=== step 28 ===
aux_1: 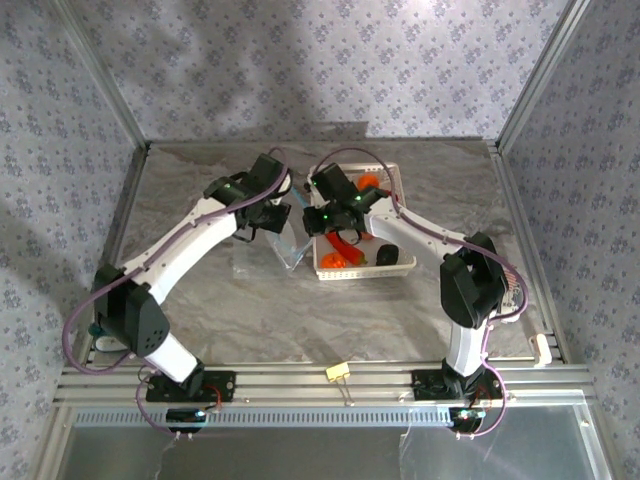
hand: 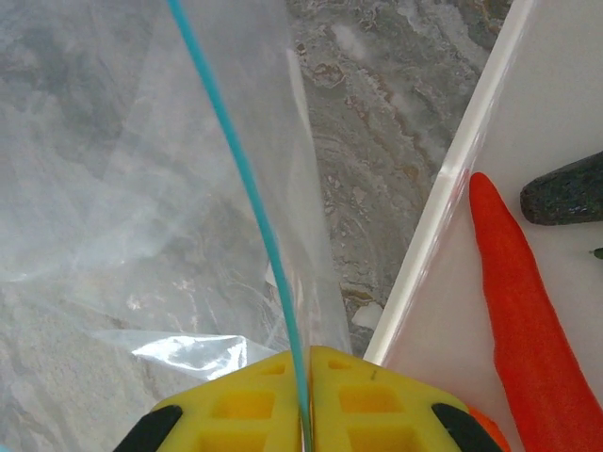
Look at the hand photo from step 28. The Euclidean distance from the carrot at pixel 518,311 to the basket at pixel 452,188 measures 82 mm.
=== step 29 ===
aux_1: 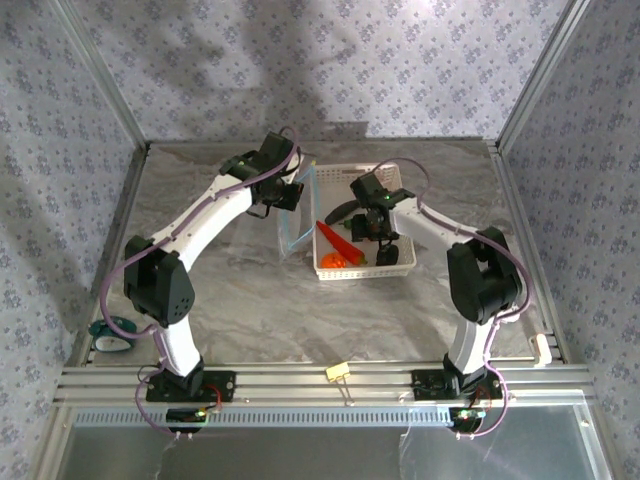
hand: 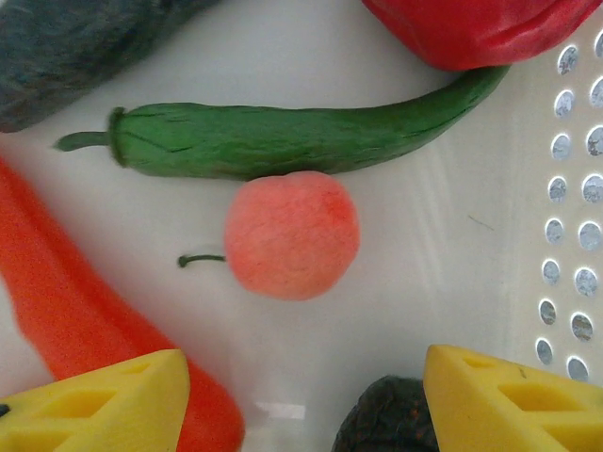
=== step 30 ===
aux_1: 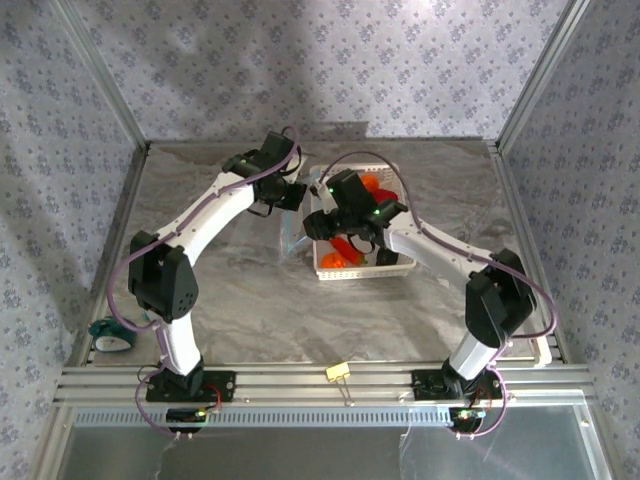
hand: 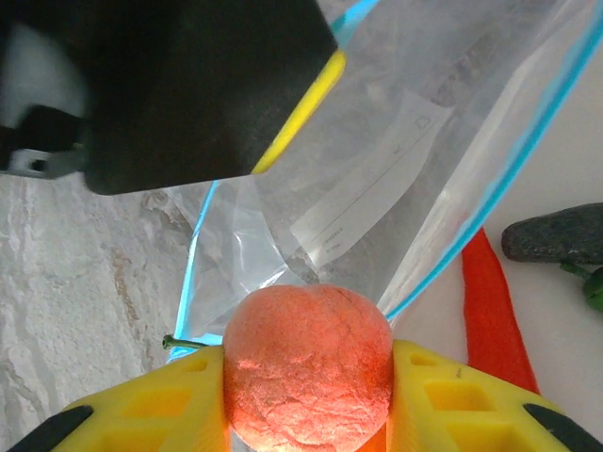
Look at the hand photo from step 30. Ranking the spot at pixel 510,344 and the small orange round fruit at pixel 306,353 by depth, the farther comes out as the spot at pixel 510,344.
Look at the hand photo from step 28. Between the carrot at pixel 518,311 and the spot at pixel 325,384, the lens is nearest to the spot at pixel 325,384.
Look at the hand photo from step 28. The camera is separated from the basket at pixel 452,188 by 136 mm.
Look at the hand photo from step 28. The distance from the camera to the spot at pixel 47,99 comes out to 334 mm.
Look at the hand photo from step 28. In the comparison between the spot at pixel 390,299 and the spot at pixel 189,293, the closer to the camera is the spot at pixel 390,299.
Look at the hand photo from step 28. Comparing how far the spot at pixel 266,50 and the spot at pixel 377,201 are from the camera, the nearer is the spot at pixel 377,201.
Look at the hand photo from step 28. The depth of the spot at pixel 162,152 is 284 mm.
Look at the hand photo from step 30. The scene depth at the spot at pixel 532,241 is 207 mm.
